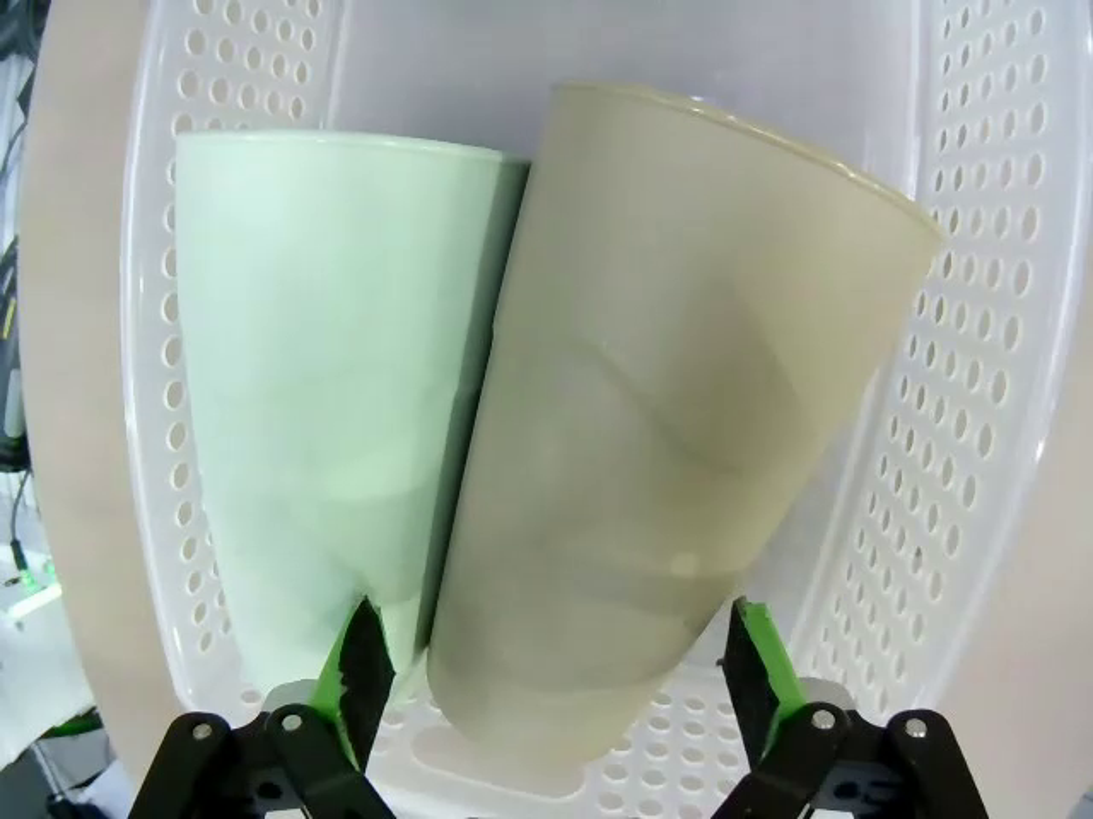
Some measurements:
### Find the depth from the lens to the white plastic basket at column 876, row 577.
about 0.157 m

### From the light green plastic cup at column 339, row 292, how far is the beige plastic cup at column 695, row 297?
about 0.059 m

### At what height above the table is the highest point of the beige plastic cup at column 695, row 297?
about 0.091 m

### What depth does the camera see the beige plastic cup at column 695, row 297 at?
about 0.092 m

